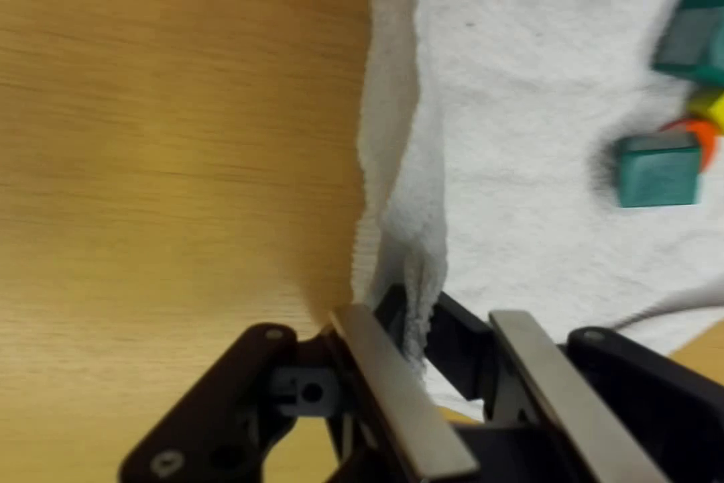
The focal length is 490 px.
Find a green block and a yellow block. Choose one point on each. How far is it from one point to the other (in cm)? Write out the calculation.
Green block: at (661, 155), depth ≈ 24.7 cm
Yellow block: at (718, 104), depth ≈ 24.4 cm
Offset across the image ≈ 3.6 cm
Depth offset = 24.7 - 24.4 = 0.3 cm
Total distance = √(offset across the image² + depth offset²) = √(3.6² + 0.3²) = 3.6 cm
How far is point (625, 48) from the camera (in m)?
0.24
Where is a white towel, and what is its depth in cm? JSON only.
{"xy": [513, 82], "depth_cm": 24.2}
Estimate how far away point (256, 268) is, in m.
0.26
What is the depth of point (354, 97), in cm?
23.0
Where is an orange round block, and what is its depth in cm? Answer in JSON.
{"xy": [698, 126], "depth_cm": 25.6}
